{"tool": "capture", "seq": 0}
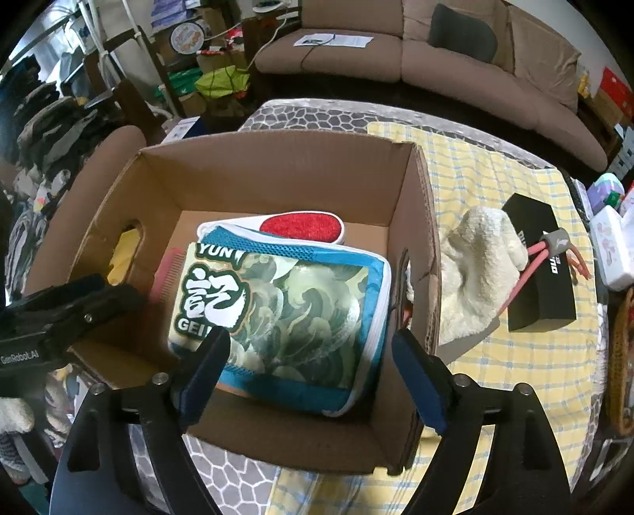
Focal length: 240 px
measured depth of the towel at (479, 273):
192 millimeters
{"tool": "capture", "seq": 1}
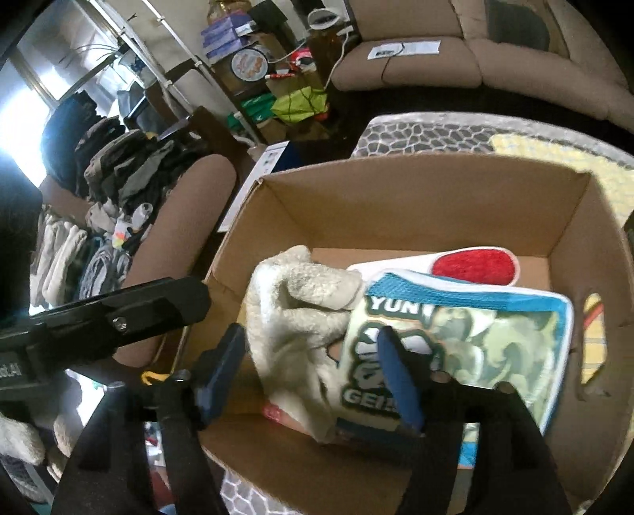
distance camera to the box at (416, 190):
200 millimeters
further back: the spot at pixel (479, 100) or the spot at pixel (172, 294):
The spot at pixel (479, 100)
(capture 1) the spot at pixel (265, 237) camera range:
260 millimeters
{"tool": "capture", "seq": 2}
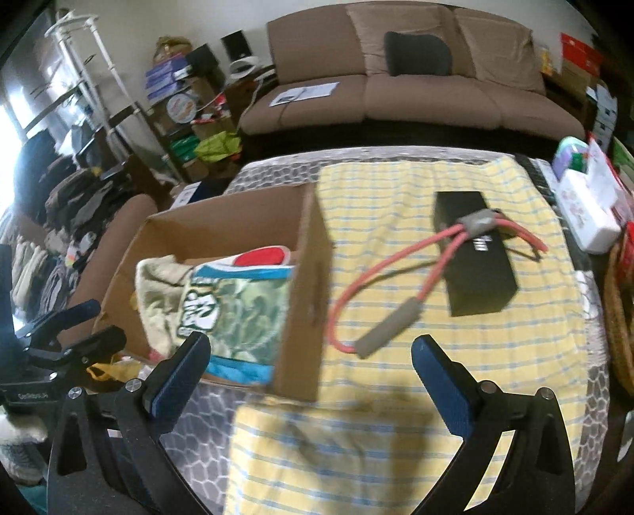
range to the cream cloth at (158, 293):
345 millimeters
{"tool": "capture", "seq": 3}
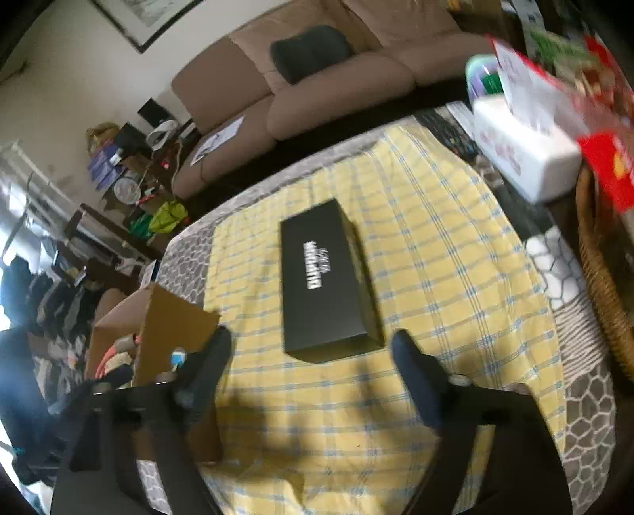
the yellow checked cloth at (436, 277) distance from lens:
259 millimeters
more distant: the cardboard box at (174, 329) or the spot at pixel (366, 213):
The spot at pixel (366, 213)
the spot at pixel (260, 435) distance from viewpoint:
258 millimeters
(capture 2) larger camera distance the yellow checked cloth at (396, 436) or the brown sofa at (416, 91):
The brown sofa
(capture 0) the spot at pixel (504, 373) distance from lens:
215 millimeters
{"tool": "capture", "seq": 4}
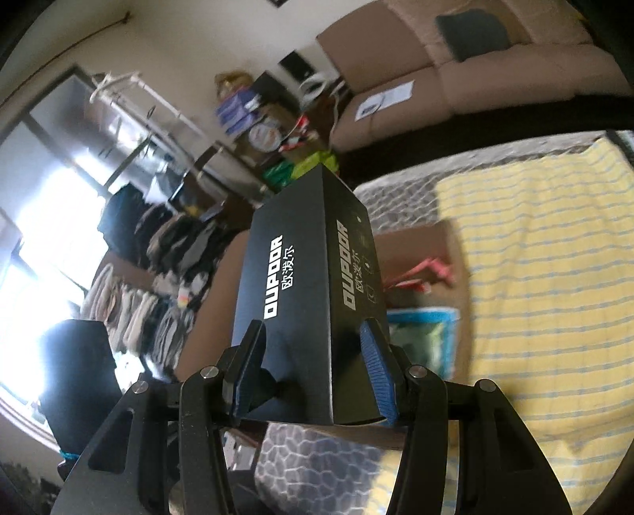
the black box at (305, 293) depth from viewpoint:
130 millimeters
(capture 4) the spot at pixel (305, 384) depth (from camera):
103 millimeters
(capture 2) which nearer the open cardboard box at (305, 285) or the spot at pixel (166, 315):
The open cardboard box at (305, 285)
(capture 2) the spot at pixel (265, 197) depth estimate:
335 millimeters
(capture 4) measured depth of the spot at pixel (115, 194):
849 millimeters
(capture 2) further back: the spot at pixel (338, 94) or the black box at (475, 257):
The spot at pixel (338, 94)
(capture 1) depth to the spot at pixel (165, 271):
569 millimeters
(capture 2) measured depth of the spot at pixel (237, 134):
1214 millimeters
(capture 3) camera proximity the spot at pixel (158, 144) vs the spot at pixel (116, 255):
The spot at pixel (158, 144)
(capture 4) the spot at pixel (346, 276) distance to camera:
136 millimeters
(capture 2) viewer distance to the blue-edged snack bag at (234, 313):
329 millimeters
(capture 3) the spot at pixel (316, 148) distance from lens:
952 millimeters
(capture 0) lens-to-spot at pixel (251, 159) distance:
247 millimeters
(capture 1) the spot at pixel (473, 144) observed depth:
320 millimeters
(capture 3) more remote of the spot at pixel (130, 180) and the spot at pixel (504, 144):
The spot at pixel (130, 180)
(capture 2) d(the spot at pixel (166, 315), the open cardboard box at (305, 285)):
267 millimeters
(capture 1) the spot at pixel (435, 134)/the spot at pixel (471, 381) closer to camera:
The spot at pixel (471, 381)
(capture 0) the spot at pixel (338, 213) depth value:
304 millimeters
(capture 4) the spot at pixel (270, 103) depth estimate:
1486 millimeters
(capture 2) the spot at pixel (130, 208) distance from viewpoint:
769 millimeters
